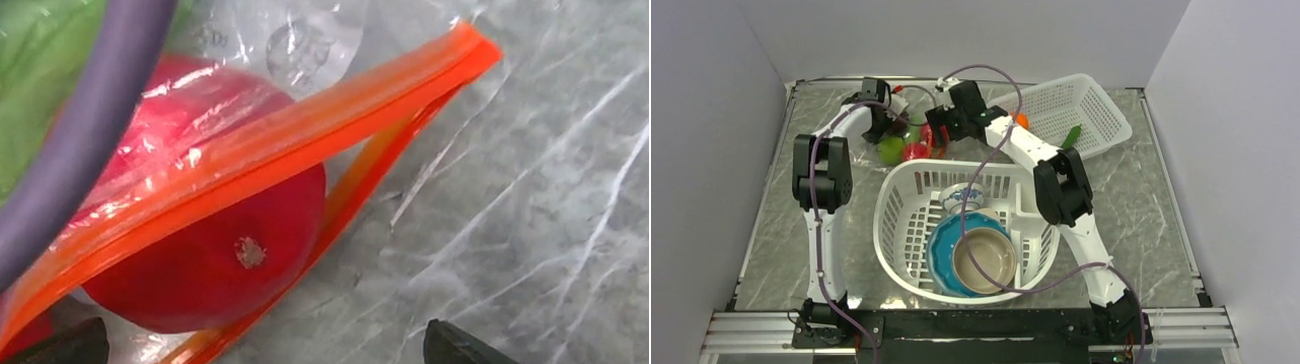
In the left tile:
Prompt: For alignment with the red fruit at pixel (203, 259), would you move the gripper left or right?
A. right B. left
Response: B.

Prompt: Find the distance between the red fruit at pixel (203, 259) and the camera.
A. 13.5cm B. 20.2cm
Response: A.

